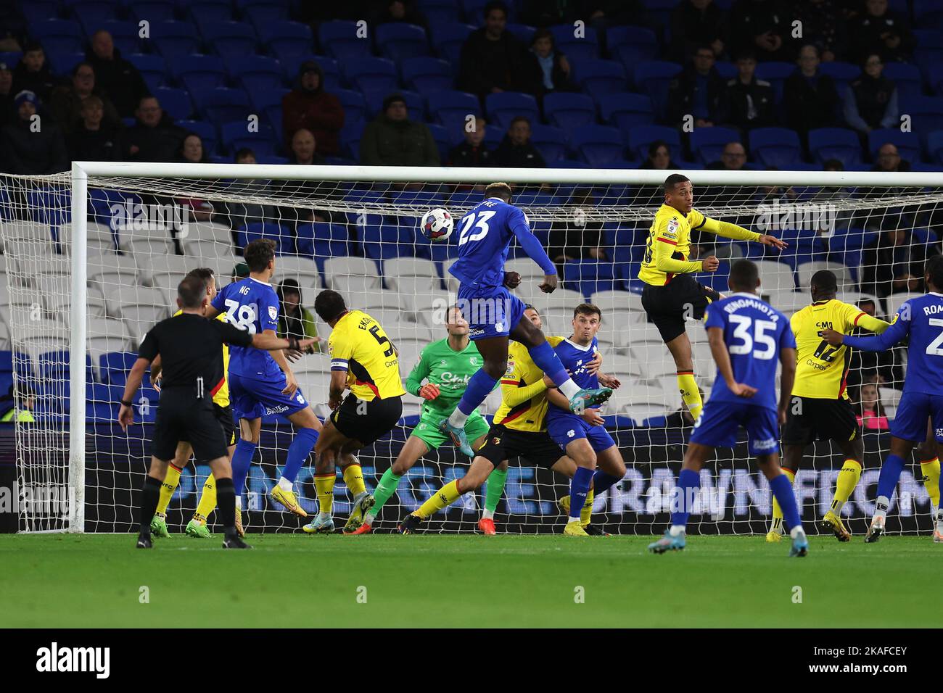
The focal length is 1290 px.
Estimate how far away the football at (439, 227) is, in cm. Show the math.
Edge pixels: (436, 208), (436, 242)
Actual size ≈ 27.4 cm
Size in the image = 242 − 208 = 34 px
Depth = focal length × actual size / size in the image = 1290 × 27.4 / 34 = 1039.6 cm
